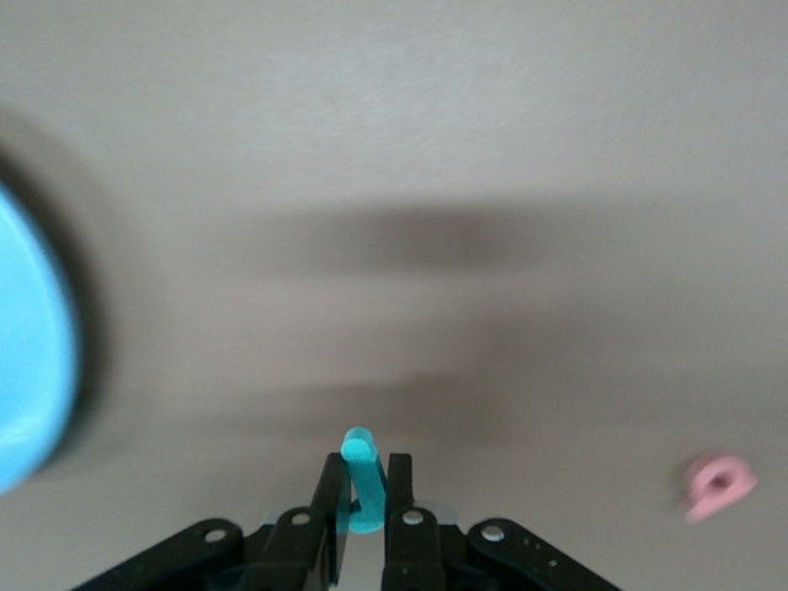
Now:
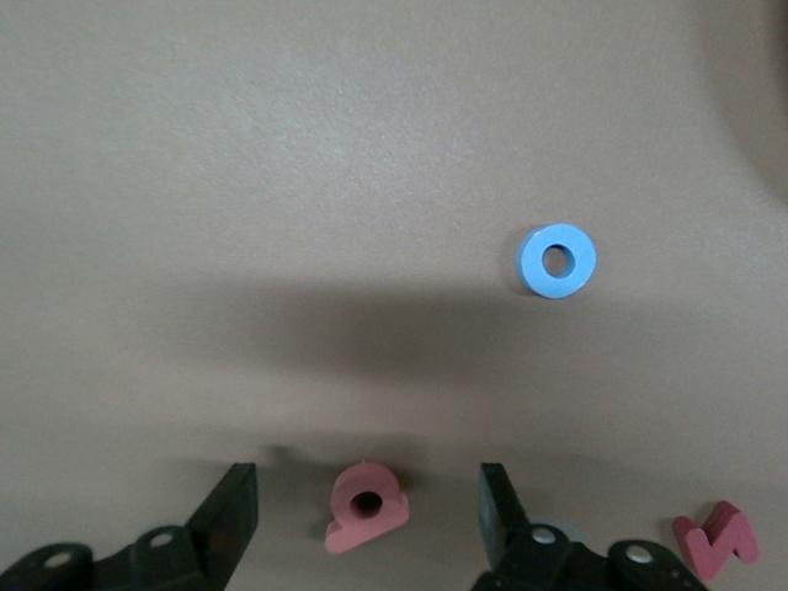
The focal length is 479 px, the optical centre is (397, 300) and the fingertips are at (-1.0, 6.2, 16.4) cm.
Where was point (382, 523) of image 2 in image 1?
[733, 494]
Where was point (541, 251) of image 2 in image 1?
out of view
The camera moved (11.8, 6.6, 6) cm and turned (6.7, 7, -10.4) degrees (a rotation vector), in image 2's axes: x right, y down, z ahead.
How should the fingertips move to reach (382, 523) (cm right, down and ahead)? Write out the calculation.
Same point in image 1: (733, 494)
Lens distortion: small
With the camera's turn undone = (733, 494) rotated by (-6.7, -7, 10.4) degrees = (626, 599)
Parallax in x = 626 - 382 = 244 px
Pixels from centre = 626 - 397 = 229 px
Depth = (focal length * move right - pixels from centre * move ahead) / parallax = (479 * 11.8 - 229 * 6) / 244 = (5652.2 - 1374) / 244 = 4278.2 / 244 = 17.5 cm
Right of the camera = (x - centre x) * depth / focal length = (382 - 397) * 17.5 / 479 = -0.5 cm
Down from the camera = (y - centre y) * depth / focal length = (523 - 300) * 17.5 / 479 = 8.1 cm
From the fingertips = (right, down, depth) - fingertips = (-0.5, 8.1, 17.5) - (-1.0, 6.2, 16.4) = (0.5, 1.9, 1.1) cm
Between the fingers? no
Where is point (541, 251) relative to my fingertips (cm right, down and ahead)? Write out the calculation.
Same point in image 1: out of view, so can't triangulate
Depth: about 15.8 cm
Right of the camera = (x - centre x) * depth / focal length = (541 - 397) * 15.8 / 479 = 4.7 cm
Down from the camera = (y - centre y) * depth / focal length = (251 - 300) * 15.8 / 479 = -1.6 cm
From the fingertips = (right, down, depth) - fingertips = (4.7, -1.6, 15.8) - (-1.0, 6.2, 16.4) = (5.7, -7.8, -0.6) cm
Between the fingers? no
